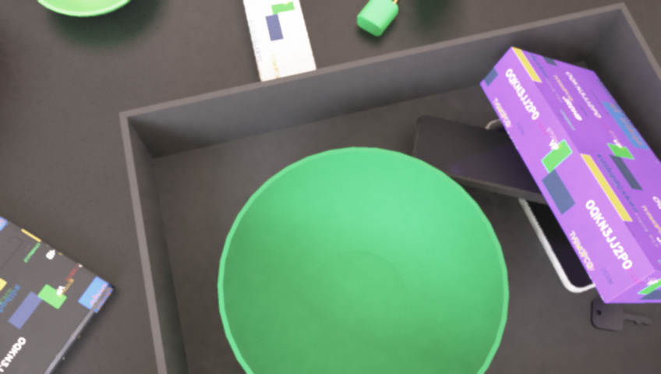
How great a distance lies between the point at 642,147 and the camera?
44.0cm

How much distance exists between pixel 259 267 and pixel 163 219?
0.323 ft

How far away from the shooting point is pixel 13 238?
0.46m

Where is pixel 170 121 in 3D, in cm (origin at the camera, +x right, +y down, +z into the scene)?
(-12.1, -4.9, 45.8)

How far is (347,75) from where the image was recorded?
1.519 feet

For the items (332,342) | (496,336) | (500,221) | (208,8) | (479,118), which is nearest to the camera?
(496,336)

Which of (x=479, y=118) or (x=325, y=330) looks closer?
(x=325, y=330)

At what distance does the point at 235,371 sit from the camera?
1.443 feet

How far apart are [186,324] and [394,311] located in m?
0.16

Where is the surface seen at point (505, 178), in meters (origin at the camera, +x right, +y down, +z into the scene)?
(0.130, -0.006, 0.449)

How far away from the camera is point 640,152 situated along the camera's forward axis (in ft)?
1.42

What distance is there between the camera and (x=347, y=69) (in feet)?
1.50

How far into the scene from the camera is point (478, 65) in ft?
1.65

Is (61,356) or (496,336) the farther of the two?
(61,356)

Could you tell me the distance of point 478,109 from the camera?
0.53m

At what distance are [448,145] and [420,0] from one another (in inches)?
6.97

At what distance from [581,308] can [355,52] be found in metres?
0.29
